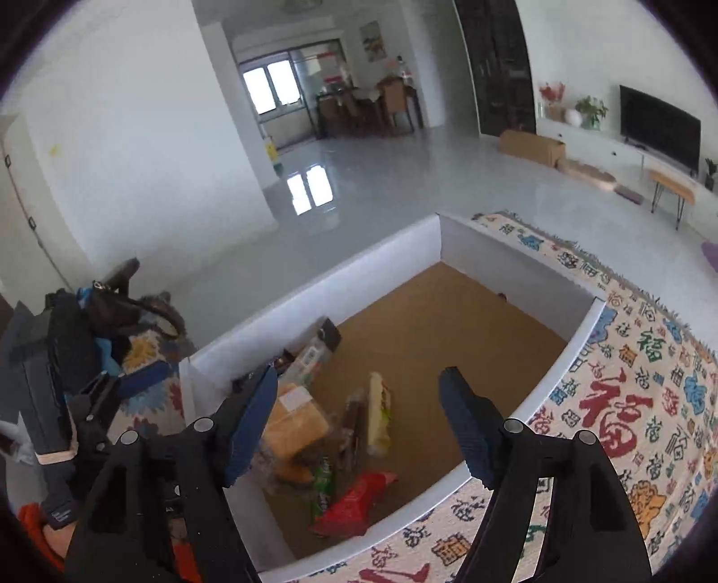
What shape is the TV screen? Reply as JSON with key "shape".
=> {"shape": "rectangle"}
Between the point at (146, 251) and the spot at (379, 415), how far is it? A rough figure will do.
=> My estimate is 7 ft.
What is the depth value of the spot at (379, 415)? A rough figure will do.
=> Around 1 ft.
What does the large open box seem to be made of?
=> It seems to be made of cardboard.
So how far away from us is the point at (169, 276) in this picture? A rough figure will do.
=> 6 ft or so.
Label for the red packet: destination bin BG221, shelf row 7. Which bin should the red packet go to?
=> Bin BG221
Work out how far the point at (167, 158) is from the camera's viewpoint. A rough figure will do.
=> About 4 ft.
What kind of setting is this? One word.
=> Home
